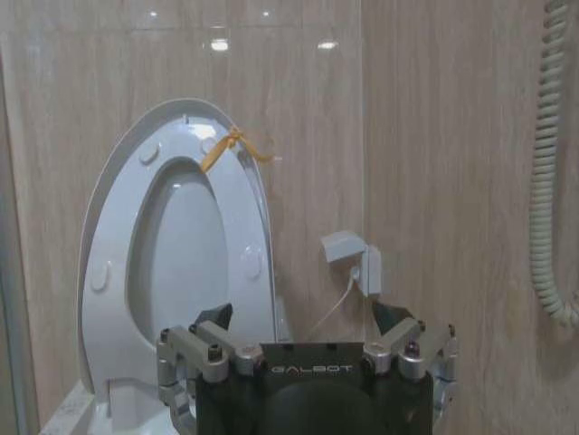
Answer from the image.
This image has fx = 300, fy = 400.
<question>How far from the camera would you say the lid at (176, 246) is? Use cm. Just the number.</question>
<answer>62.7</answer>
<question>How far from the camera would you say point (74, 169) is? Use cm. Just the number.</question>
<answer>88.8</answer>
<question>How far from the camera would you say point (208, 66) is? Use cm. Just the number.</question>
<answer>86.6</answer>
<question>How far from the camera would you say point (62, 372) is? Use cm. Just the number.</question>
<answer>91.0</answer>
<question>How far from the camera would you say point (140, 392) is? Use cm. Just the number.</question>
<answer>59.5</answer>
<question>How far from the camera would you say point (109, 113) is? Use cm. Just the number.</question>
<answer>86.8</answer>
